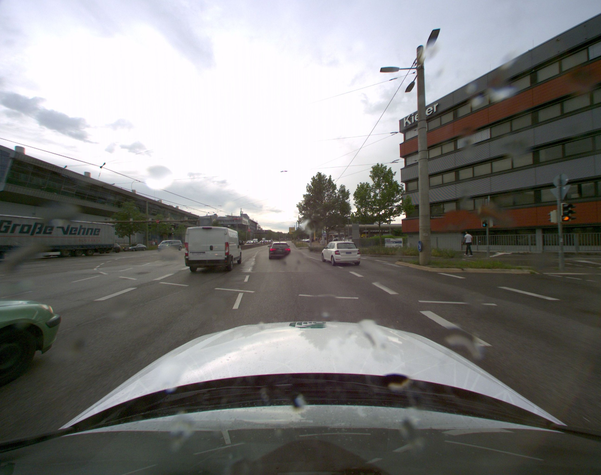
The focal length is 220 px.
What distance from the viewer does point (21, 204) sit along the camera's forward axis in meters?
41.2

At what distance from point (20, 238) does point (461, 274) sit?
34903mm

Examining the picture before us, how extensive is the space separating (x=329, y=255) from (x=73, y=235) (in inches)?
1176

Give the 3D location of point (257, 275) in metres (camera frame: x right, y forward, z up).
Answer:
(-2.15, 10.18, -1.74)

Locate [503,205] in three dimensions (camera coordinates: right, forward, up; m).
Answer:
(22.18, 25.05, 3.40)

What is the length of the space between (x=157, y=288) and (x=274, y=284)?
12.9ft

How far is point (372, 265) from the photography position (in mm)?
12835

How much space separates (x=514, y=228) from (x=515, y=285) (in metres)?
23.5

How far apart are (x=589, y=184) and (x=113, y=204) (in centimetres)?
8687

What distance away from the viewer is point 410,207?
20.7 meters

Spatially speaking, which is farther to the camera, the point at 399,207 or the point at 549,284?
the point at 399,207

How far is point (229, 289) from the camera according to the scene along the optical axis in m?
7.21

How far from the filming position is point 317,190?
95.4ft

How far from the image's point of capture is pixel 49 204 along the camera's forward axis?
146 ft

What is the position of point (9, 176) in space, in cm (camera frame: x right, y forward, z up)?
(-4669, 3554, 933)

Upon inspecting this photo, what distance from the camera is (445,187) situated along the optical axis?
29.8 m

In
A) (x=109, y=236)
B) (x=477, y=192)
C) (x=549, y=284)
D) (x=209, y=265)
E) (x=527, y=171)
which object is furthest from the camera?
(x=109, y=236)

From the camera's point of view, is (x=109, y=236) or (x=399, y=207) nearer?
(x=399, y=207)

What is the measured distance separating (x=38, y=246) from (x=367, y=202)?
106 feet

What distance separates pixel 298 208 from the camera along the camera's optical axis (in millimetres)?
32254

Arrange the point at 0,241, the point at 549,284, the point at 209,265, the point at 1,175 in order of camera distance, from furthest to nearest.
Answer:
the point at 1,175, the point at 0,241, the point at 209,265, the point at 549,284

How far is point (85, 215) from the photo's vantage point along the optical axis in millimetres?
55349
